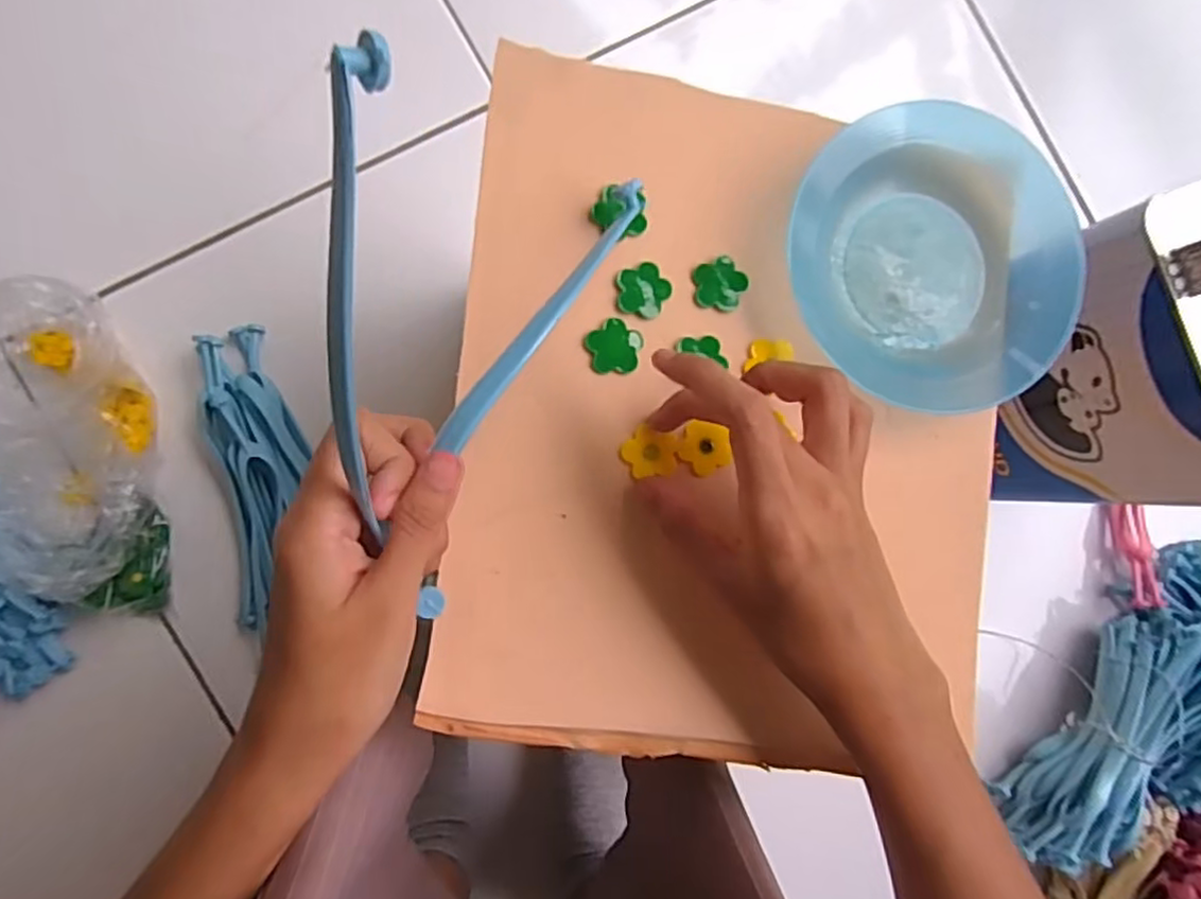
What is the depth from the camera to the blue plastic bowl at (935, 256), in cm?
31.1
